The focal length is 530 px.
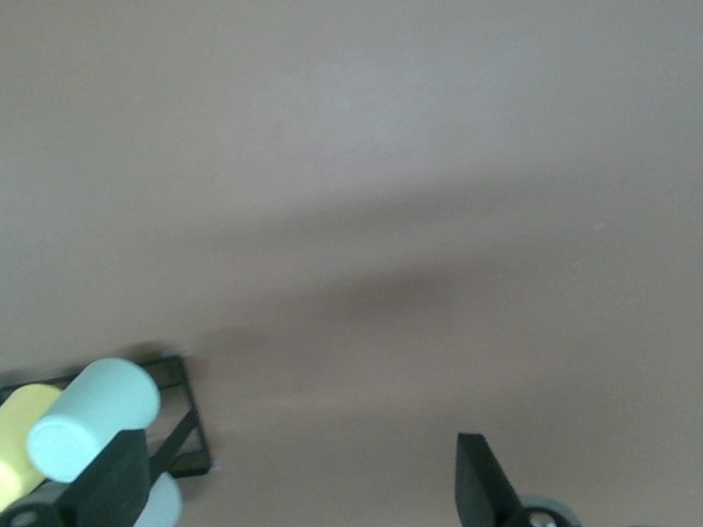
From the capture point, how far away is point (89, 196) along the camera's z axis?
0.51 meters

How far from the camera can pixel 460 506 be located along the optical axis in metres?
0.14

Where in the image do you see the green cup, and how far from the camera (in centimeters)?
(91, 422), 40.0 centimeters

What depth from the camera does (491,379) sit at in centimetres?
52.7

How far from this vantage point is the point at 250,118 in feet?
1.59

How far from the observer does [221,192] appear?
0.50 m

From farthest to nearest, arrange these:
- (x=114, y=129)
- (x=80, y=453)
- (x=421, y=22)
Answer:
(x=114, y=129) > (x=421, y=22) > (x=80, y=453)

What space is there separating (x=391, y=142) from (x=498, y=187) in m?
0.11

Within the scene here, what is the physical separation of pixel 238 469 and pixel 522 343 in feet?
1.07

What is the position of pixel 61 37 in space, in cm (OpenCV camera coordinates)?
(-27.3, -21.3, 47.9)

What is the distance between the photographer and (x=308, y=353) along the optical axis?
0.53 meters

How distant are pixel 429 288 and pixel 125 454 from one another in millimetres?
401

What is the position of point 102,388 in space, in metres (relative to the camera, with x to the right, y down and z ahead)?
(-0.206, 0.103, 0.428)

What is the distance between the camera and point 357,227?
502 mm

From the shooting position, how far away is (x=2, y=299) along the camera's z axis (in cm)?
53.8

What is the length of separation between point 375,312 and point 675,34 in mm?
364

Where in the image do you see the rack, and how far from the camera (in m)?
[194,435], 0.550 m

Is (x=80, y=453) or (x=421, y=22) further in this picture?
(x=421, y=22)
